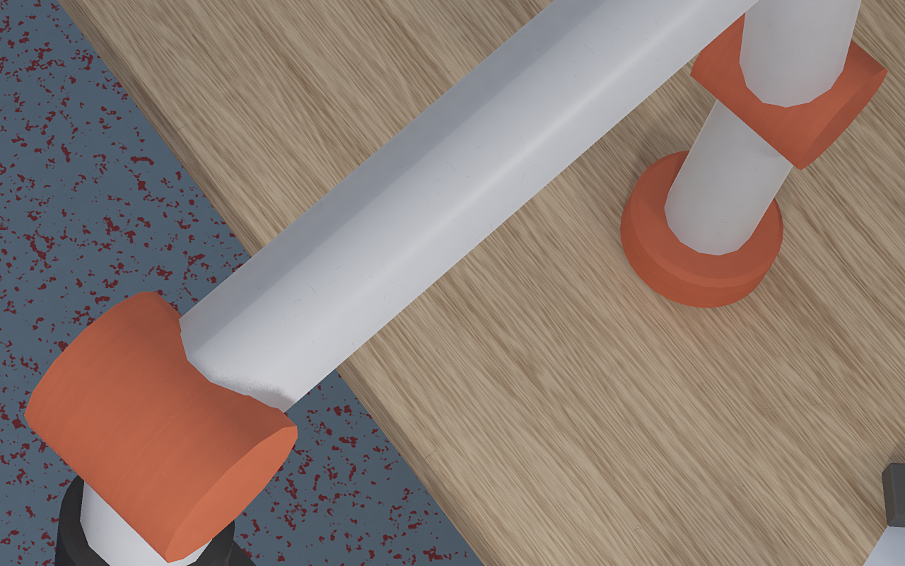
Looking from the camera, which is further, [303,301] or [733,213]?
[733,213]

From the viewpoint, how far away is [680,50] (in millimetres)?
1000

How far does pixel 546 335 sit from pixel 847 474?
0.660 ft

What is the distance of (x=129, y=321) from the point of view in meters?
0.948

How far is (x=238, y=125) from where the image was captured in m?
1.498

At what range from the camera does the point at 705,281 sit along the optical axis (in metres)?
1.468

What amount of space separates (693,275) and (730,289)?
0.087ft

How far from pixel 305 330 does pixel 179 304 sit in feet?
3.974

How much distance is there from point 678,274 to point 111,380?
0.597 metres

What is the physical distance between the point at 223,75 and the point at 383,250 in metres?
0.575

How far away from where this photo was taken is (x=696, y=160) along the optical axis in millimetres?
1424

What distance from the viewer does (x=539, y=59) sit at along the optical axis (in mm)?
983

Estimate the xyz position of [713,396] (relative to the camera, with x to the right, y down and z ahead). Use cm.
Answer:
(16.0, 6.9, 147.0)

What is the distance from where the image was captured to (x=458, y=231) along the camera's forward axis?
0.975 meters

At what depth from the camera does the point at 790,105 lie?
131.2 centimetres

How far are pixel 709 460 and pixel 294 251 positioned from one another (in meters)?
0.545

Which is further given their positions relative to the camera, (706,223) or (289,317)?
(706,223)

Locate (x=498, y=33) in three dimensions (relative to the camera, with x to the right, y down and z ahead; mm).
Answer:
(30, -163, 1567)

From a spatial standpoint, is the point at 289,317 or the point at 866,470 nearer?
the point at 289,317

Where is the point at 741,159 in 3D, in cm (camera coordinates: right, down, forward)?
(16.6, -7.1, 138.3)

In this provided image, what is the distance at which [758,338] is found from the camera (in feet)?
4.904
